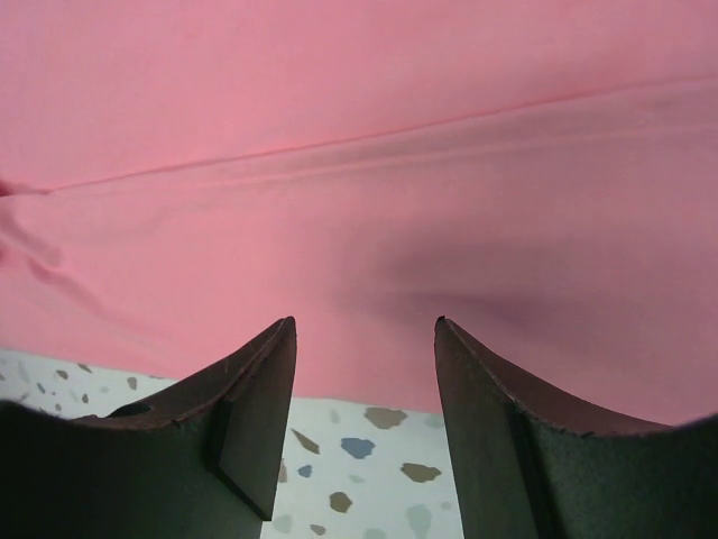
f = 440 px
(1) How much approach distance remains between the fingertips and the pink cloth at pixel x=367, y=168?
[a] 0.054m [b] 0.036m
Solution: [a] 0.054m
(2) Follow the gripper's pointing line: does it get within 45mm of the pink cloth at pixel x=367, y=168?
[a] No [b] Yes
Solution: [b] Yes
